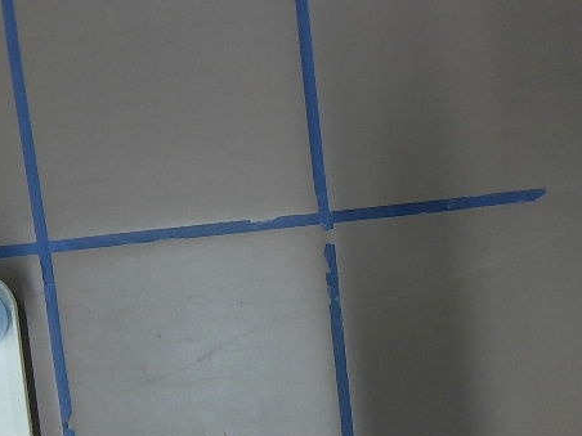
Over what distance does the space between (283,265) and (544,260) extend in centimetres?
22.0

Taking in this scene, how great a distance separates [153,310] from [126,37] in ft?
0.747

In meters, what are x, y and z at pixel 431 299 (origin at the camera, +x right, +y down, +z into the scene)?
(0.120, 0.069, 0.502)

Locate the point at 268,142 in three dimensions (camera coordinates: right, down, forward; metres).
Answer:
(-0.019, -0.063, 0.501)

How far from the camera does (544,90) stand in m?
0.491

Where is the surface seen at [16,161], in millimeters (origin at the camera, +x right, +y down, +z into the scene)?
(-230, -47, 510)

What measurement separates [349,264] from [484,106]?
0.172m

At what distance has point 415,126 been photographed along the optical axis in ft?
1.629

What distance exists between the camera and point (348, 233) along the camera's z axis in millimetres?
502

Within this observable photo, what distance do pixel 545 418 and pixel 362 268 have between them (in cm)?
20.6

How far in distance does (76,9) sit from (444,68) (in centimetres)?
30.5

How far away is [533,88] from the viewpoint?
1.613ft

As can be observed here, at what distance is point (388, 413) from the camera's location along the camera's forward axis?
0.507 m

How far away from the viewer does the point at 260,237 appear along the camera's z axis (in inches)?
19.87

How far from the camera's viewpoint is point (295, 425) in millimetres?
510

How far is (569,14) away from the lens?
19.22 inches

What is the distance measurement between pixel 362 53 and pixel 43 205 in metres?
0.295

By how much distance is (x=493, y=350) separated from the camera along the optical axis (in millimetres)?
501
